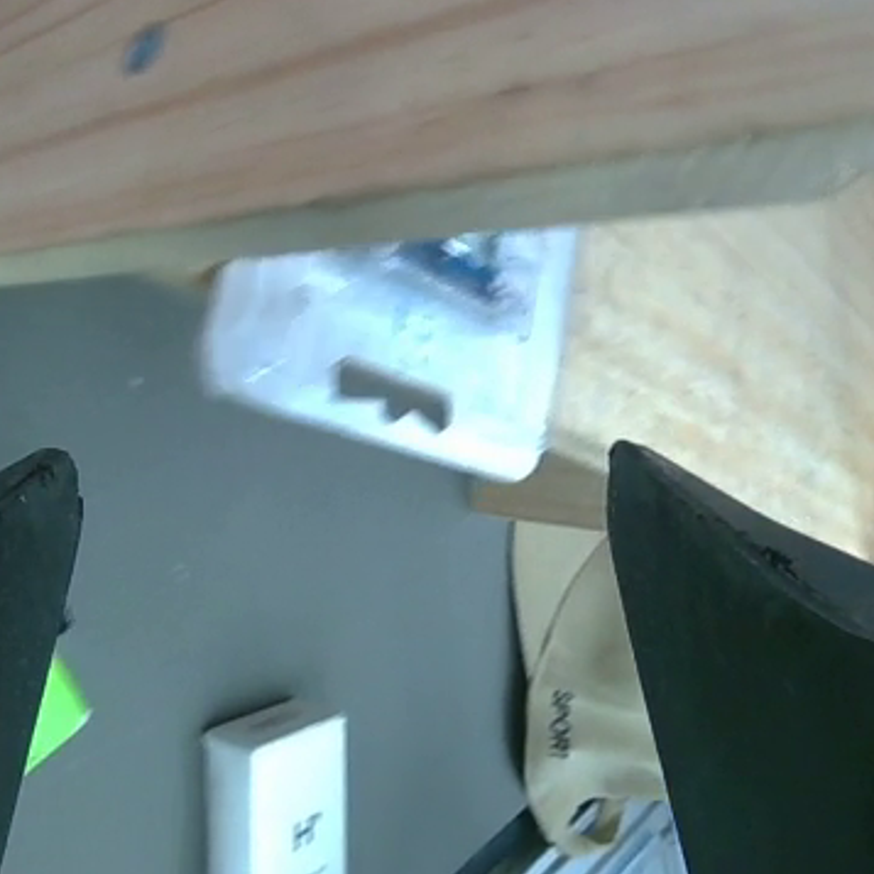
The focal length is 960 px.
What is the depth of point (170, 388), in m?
0.416
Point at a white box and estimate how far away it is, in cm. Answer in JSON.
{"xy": [280, 760], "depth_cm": 41.4}
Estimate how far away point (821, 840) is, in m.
0.082
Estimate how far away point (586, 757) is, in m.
0.579
